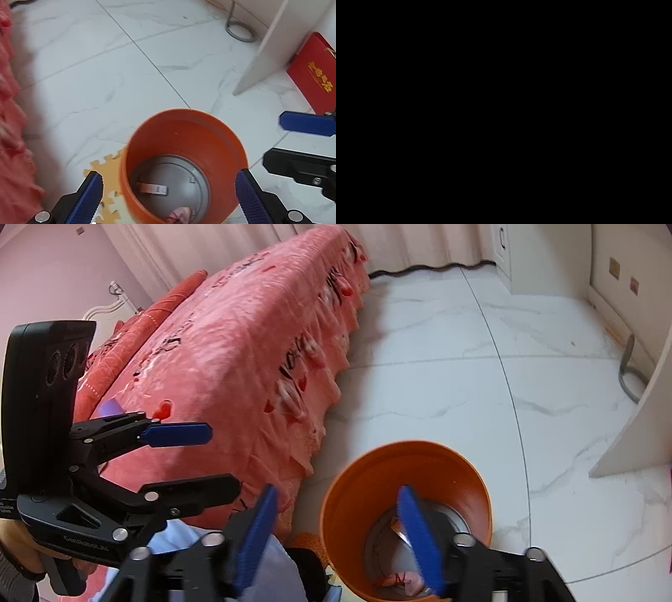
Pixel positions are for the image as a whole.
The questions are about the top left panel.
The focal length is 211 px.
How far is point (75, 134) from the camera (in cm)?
71.0
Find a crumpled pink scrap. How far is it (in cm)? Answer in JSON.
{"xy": [180, 215], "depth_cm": 52.5}
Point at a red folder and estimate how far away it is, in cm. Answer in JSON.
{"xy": [323, 74], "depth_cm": 80.7}
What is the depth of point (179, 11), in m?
1.199
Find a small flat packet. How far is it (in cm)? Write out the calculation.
Position in the image: (153, 188)
Edge pixels: (138, 187), (168, 191)
Size in the image = √((168 - 138)² + (191 - 187)²) = 30 px
Physical size ≈ 8.0 cm
Distance = focal length · physical size / size in the image = 211 · 8.0 / 30 = 56.3 cm
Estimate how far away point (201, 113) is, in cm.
37.6
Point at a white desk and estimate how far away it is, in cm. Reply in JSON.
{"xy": [282, 31], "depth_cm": 63.2}
